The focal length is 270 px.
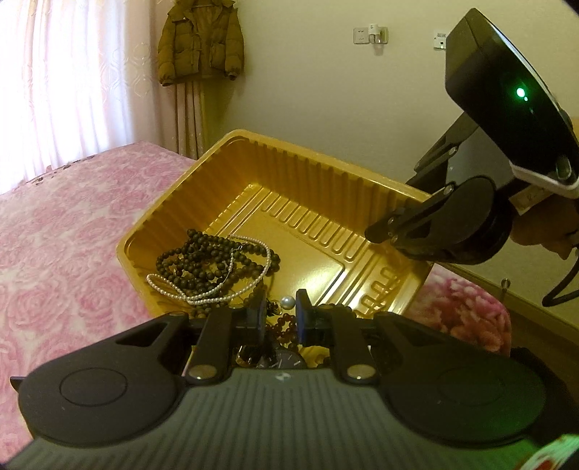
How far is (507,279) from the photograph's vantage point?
0.891 m

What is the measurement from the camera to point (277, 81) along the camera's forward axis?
1473mm

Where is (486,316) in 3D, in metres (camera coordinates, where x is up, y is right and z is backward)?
(-0.101, 0.233, -0.230)

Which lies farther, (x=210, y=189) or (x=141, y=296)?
(x=210, y=189)

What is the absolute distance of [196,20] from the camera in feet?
4.454

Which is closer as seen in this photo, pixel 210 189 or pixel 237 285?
pixel 237 285

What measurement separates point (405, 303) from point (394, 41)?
3.952 ft

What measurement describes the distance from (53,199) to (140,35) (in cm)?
141.0

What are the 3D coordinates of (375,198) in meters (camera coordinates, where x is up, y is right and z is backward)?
(0.025, 0.077, -0.214)

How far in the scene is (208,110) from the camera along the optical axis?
186.6 centimetres

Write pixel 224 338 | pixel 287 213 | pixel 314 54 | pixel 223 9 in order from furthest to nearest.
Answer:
pixel 223 9
pixel 314 54
pixel 287 213
pixel 224 338

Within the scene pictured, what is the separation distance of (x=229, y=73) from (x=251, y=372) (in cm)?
187.0

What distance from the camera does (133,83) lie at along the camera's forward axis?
4.601 ft

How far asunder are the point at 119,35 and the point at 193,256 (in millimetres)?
1852

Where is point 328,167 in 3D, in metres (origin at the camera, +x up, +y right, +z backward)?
(0.054, 0.040, -0.231)

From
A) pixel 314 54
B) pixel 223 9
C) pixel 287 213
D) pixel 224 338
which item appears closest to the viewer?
pixel 224 338

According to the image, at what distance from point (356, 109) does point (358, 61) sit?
243mm

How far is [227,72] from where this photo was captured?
1556mm

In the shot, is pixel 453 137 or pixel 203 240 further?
pixel 203 240

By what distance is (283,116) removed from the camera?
5.098 ft

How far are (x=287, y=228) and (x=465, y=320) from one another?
222 mm

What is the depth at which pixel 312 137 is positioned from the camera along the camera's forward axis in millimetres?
1457

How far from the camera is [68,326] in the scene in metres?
0.224
